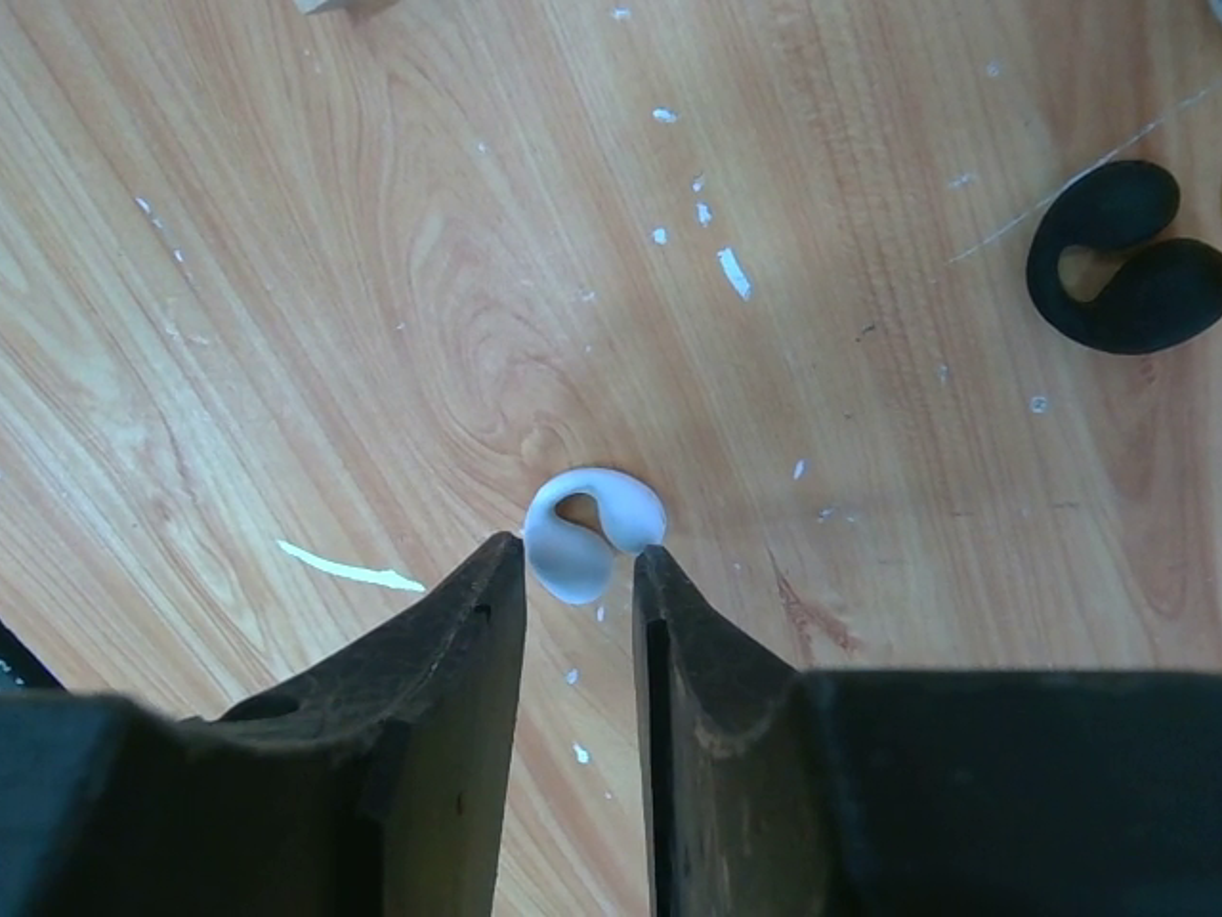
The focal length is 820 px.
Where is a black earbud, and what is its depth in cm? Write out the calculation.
Pixel: (1165, 297)
Opposite edges: (1069, 188), (1171, 344)
Size in the image = √((1171 - 1069)² + (344 - 188)²) = 186 px
Actual size ≈ 2.6 cm
Depth = focal length × actual size / size in the image = 820 × 2.6 / 186 = 11.5 cm
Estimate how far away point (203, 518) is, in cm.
18.1
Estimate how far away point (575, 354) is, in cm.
14.3
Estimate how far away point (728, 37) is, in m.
0.114
